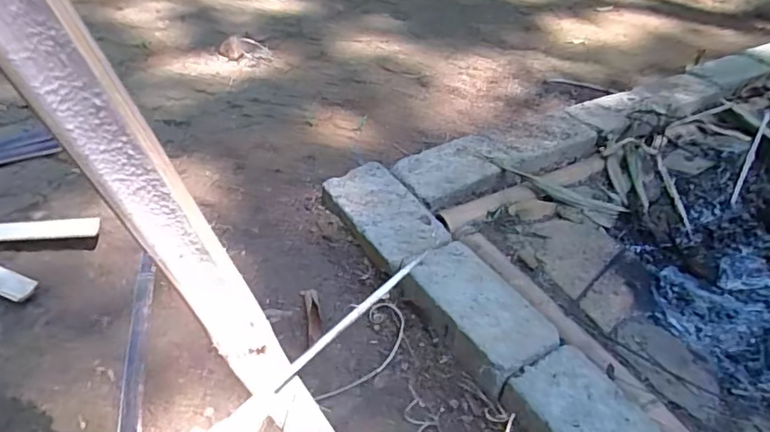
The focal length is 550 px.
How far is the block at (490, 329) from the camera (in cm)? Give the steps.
Endpoints: (428, 255), (527, 365)
Physical size ≈ 19.5 cm
Size in pixels = √((527 − 428)² + (365 − 255)²) = 148 px
Distance from the camera = focal length × physical size / size in pixels = 550 × 19.5 / 148 = 72.5 cm
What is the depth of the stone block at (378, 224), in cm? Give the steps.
Endpoints: (346, 172), (417, 254)
Physical size ≈ 16.6 cm
Size in pixels = √((417 − 346)² + (254 − 172)²) = 108 px
Distance from the camera = focal length × physical size / size in pixels = 550 × 16.6 / 108 = 84.5 cm
